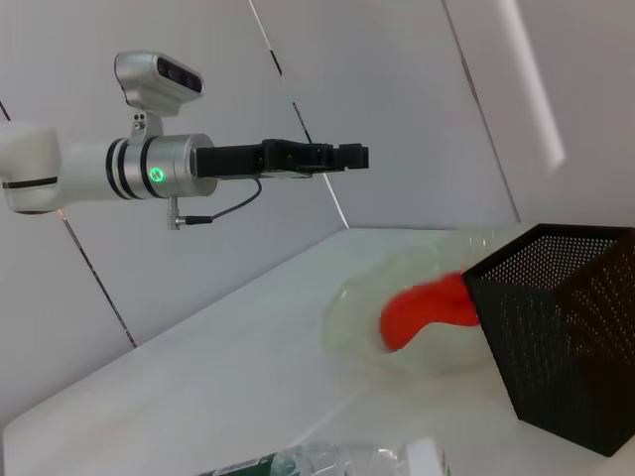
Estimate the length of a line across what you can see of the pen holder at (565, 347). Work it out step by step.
Physical size ≈ 13.0 cm
Edge pixels: (549, 224), (549, 431)
Apparent size = 431 - 224 = 207 px
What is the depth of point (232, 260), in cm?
100.2
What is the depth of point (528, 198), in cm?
69.7
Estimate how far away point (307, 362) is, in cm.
62.5
